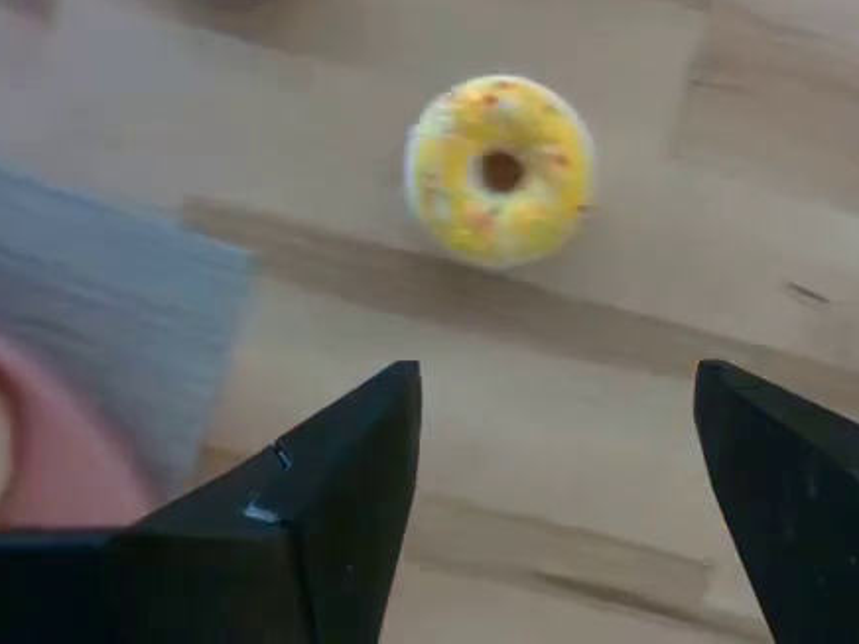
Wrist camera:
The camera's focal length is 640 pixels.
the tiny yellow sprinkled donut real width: 4.9 cm
